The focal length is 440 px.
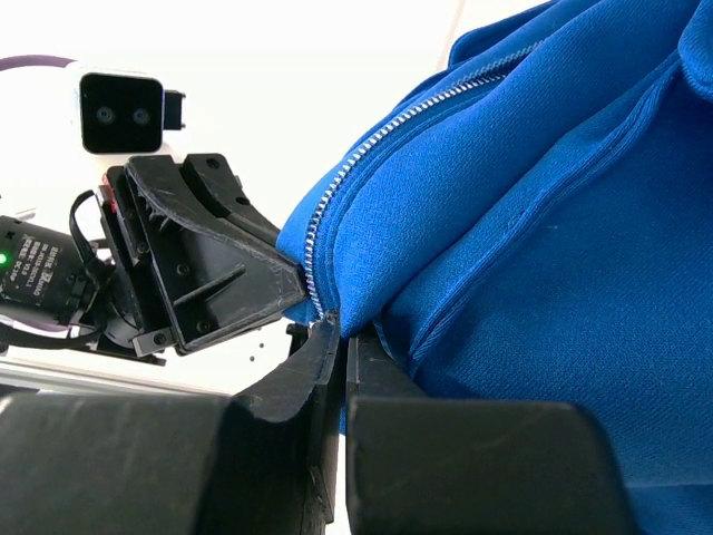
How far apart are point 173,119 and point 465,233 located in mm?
216

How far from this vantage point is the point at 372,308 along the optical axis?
120mm

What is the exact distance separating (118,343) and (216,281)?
0.497 ft

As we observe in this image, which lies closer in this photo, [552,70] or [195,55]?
[552,70]

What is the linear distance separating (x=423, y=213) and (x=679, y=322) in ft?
0.225

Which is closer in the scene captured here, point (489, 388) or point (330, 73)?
point (489, 388)

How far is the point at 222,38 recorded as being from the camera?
666 millimetres

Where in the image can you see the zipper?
(334, 200)

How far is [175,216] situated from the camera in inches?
7.88

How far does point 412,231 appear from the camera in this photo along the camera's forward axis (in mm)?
117

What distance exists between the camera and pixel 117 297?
27.4 cm

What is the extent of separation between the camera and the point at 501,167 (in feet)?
0.379

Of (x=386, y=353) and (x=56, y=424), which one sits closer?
(x=56, y=424)

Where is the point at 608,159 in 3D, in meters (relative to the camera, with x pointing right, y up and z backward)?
(0.063, 0.027, -0.112)

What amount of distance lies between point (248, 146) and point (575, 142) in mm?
670

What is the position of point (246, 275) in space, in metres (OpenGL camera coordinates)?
(-0.052, -0.005, -0.191)

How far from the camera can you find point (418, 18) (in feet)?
2.357

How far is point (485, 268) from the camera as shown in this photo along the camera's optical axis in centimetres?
11.4
